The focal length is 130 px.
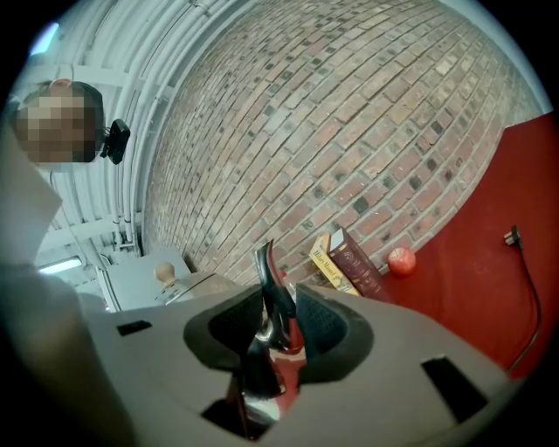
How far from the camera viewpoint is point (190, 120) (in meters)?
0.61

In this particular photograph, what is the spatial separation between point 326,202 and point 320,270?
0.24 meters

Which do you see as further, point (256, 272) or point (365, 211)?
point (256, 272)

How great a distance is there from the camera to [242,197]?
0.53 metres

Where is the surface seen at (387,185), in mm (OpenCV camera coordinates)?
(311, -101, 310)

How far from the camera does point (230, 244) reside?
619 millimetres

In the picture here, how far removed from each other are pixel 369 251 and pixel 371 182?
20.8cm

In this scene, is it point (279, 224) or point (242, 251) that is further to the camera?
point (242, 251)

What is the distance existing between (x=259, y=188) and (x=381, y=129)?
448mm

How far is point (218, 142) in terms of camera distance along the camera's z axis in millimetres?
540

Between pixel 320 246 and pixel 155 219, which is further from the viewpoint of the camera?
pixel 155 219

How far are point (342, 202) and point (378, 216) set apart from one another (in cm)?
11.6

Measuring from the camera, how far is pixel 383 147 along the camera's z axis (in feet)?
0.96

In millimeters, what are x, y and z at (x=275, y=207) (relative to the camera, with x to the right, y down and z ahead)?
(-12, -49, 476)

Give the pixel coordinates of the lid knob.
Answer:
(164, 273)

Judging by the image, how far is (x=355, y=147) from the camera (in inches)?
12.89

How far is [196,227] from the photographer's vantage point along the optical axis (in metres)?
0.72

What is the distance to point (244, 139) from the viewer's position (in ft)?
1.57
